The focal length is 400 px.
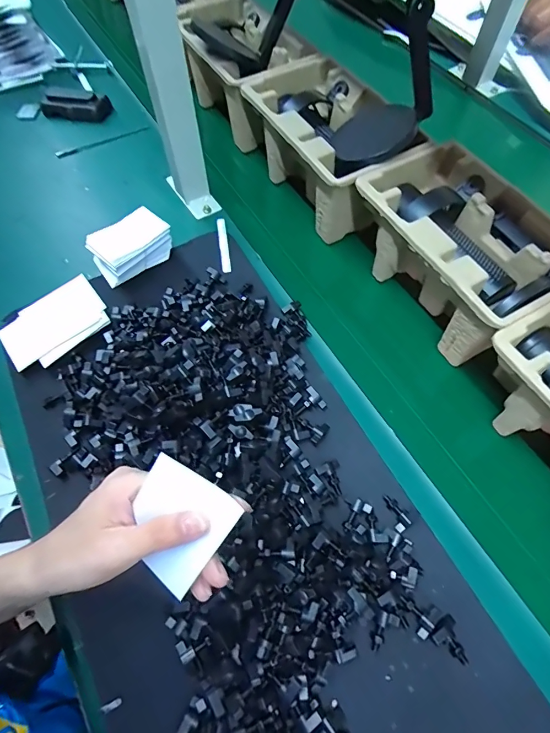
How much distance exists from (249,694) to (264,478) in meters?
0.157

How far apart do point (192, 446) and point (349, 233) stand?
35.0cm

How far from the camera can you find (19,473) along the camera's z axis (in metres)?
0.392

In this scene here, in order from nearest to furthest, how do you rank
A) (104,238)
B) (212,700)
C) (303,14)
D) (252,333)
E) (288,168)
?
1. (212,700)
2. (252,333)
3. (104,238)
4. (288,168)
5. (303,14)

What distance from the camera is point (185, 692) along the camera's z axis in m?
0.311

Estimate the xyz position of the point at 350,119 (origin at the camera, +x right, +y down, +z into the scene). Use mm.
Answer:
(93, -307, 493)

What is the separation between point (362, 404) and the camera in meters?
0.454

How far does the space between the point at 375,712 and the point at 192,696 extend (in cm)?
14.2

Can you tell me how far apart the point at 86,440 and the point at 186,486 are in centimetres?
20.4

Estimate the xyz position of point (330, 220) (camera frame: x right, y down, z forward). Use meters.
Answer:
(0.069, -0.180, 0.488)

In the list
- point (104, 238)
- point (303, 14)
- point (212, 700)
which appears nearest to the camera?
point (212, 700)

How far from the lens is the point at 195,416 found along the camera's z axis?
1.200ft

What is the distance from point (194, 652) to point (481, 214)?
494mm

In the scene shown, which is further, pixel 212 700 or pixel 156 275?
pixel 156 275

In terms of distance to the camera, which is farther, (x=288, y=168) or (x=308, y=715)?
(x=288, y=168)

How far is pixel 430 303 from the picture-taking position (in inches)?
18.71

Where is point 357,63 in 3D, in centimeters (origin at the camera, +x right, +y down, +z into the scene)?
(21.1, -77.1, 100.9)

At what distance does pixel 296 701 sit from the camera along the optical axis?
0.980 feet

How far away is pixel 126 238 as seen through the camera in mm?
492

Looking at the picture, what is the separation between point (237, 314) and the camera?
0.430m

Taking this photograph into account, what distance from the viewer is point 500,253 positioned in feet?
1.382

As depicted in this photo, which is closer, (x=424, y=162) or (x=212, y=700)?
(x=212, y=700)

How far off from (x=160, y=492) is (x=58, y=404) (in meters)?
0.237
